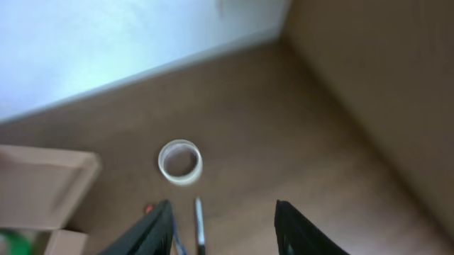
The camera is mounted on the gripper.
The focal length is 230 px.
end effector line-up move for the black-and-grey marker	Left: 5.3 centimetres; down: 28.4 centimetres
forward distance from the gripper tips along the approach axis to the black-and-grey marker	27.4 centimetres
